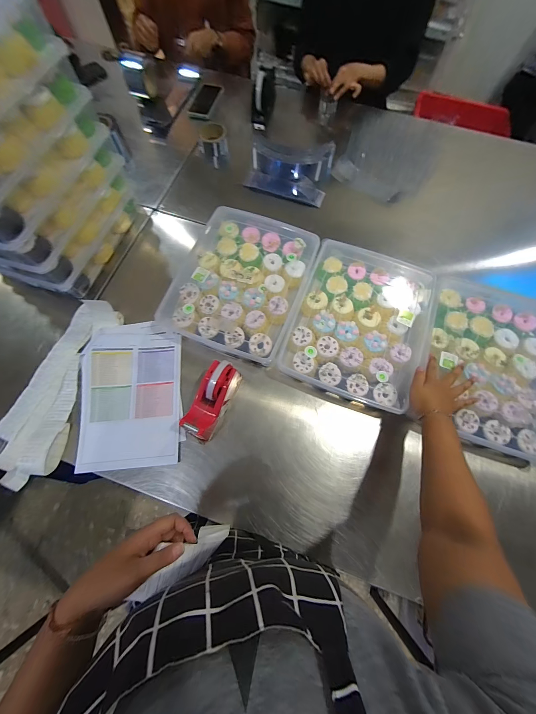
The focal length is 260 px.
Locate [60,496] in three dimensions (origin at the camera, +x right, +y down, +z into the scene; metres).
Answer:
(-0.919, 0.618, 1.160)

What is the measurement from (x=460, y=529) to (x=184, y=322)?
1.954 ft

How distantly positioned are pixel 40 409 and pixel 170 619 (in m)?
0.556

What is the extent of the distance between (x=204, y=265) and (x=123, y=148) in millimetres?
588

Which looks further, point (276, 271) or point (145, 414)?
point (276, 271)

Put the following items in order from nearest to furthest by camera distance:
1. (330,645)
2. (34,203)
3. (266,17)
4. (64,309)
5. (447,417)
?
(330,645) < (447,417) < (34,203) < (64,309) < (266,17)

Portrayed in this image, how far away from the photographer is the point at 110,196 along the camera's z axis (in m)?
0.665

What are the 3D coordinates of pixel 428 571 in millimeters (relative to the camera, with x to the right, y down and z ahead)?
(193, 259, 315)

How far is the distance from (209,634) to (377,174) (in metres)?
1.059

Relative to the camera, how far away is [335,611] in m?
0.219

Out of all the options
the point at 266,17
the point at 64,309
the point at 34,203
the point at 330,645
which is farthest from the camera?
the point at 266,17

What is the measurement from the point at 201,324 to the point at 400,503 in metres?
0.560

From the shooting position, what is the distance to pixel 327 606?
0.731 feet

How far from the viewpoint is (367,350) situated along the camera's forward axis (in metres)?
0.600

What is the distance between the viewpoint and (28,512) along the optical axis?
1.106 m

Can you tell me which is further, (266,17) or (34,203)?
(266,17)

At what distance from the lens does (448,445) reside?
41.8 cm

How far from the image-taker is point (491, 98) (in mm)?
1518

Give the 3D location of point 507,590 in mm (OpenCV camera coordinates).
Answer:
(248, 242, 271)

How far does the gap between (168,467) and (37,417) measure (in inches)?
11.98

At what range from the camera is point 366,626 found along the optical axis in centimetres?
21.1

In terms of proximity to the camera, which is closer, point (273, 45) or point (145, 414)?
point (145, 414)

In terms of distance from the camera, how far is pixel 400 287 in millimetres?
627
